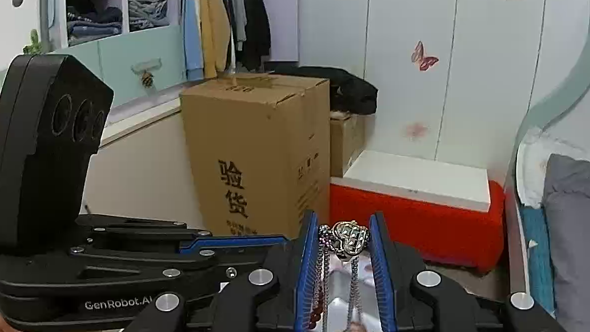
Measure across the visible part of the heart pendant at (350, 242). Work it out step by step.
Physical size ≈ 1.6 cm
Endpoints: (349, 221), (351, 259)
Size in pixels = √((351 - 349)² + (259 - 221)²) = 38 px
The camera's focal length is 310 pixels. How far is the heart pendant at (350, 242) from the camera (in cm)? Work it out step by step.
Depth = focal length · physical size / size in pixels = 310 · 1.6 / 38 = 13.1 cm
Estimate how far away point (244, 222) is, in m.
1.062
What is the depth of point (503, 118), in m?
1.263
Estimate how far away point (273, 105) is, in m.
0.814
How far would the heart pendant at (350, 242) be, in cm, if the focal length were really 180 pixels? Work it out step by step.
Depth = focal length · physical size / size in pixels = 180 · 1.6 / 38 = 7.6 cm
